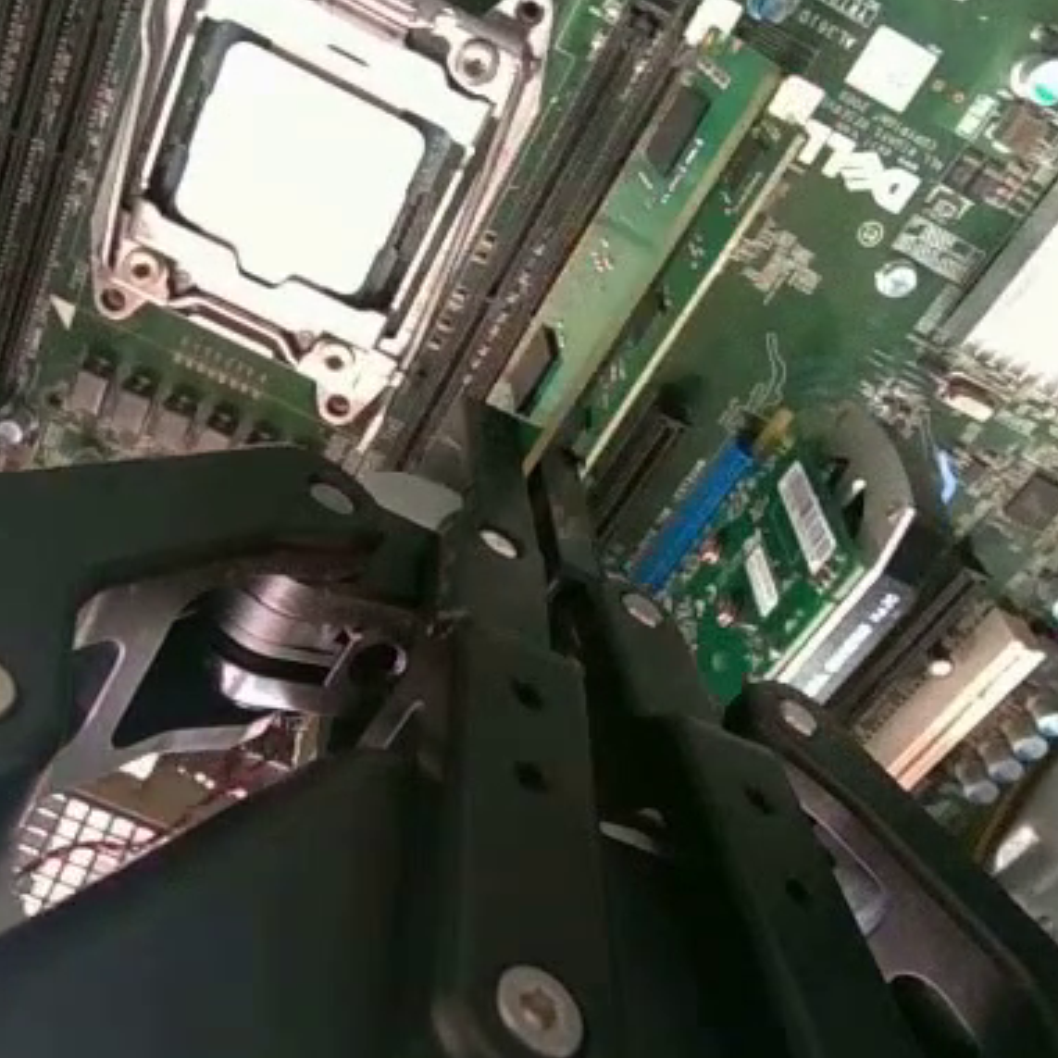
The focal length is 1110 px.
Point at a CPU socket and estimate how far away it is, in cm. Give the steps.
Pixel: (323, 129)
Edge pixels: (136, 77), (481, 224)
Apparent span = √((481 − 136)² + (224 − 77)²) = 375 px
Actual span ≈ 7.6 cm
Depth = focal length × actual span ÷ apparent span = 1110 × 7.6 ÷ 375 = 22.5 cm
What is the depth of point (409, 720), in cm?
10.2
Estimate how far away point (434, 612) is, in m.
0.113
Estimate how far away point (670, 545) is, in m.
0.260
